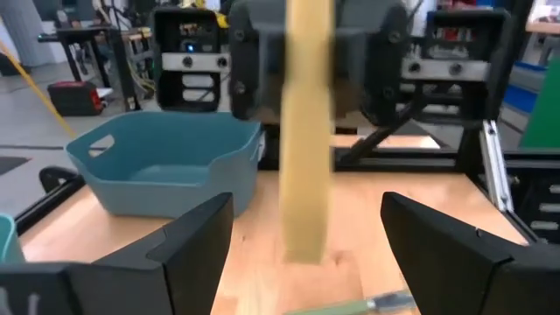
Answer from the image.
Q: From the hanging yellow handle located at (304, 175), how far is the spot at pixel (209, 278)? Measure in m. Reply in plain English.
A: roughly 0.045 meters
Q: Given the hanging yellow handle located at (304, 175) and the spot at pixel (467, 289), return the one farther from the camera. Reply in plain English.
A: The hanging yellow handle located at (304, 175).
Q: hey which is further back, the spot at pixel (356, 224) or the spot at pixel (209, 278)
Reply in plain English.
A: The farther one is the spot at pixel (356, 224).
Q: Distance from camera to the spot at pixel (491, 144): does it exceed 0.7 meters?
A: No.
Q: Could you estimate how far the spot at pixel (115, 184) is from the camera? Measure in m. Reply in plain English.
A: The spot at pixel (115, 184) sits about 0.410 meters away.
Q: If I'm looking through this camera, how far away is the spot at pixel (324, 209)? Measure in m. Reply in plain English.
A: Roughly 0.107 meters from the viewpoint.
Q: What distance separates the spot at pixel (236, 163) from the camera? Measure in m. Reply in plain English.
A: I'd say 0.391 meters.
